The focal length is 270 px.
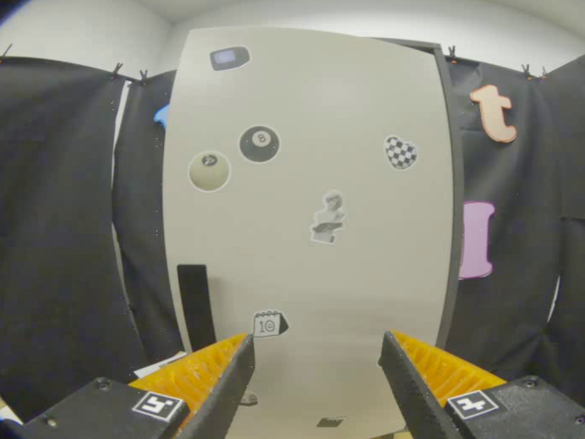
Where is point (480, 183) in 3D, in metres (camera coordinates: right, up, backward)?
(0.634, 0.147, -0.757)

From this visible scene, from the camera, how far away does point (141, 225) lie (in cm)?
87.8

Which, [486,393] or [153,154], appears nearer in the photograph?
[486,393]

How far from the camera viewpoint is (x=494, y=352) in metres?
0.730

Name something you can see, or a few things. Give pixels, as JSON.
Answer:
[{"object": "closed shoe cabinet door", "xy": [310, 260]}]

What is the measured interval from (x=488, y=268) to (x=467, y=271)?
0.273 ft

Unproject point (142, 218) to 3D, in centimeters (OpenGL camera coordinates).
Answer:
(-54.2, 0.9, -87.6)

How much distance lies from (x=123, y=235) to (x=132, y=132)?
453 mm

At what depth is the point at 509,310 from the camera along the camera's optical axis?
2.363 feet

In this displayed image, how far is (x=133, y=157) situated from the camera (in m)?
0.872

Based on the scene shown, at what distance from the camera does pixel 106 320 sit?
75.1cm

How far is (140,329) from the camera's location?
918 mm

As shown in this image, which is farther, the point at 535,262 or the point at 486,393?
the point at 535,262

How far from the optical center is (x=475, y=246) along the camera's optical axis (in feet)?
2.485

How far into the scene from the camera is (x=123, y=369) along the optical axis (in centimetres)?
73.7

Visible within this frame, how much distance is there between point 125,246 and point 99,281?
0.192 metres

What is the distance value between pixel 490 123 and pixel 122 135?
137.9 cm
